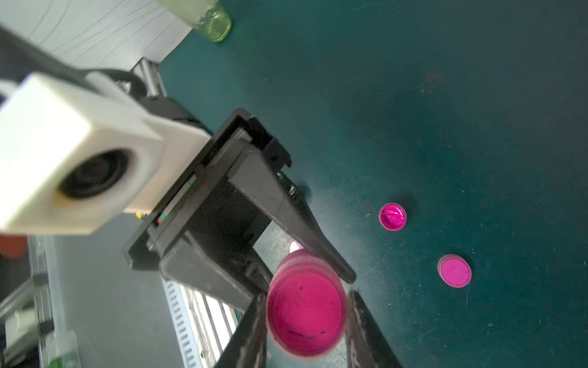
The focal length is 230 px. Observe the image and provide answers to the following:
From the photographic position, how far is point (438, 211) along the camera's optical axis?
0.958 ft

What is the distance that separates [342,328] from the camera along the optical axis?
0.284 feet

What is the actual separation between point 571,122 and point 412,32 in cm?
21.4

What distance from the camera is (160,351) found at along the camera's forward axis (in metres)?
0.46

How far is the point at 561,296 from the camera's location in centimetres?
23.9

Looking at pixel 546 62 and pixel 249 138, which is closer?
pixel 249 138

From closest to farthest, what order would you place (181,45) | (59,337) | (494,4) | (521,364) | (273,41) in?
(521,364) → (494,4) → (273,41) → (181,45) → (59,337)

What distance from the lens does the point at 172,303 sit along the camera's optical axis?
455mm

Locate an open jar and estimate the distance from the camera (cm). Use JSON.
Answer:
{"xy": [392, 215], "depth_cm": 29.4}

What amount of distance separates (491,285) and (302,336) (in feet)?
0.96

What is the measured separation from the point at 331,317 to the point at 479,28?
39.1cm

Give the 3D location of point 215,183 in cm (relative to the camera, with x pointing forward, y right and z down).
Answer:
(12.6, -4.2, -0.1)

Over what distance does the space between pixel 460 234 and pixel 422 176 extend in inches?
3.12

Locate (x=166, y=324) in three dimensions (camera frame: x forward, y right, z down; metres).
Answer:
(0.456, -0.241, 0.247)

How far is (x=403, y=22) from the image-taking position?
0.33m

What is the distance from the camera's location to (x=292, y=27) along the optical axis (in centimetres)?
40.9

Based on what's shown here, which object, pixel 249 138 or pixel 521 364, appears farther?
pixel 521 364

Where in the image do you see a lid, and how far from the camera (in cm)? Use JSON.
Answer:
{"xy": [454, 271], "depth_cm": 27.3}

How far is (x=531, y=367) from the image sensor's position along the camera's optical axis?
24.4cm
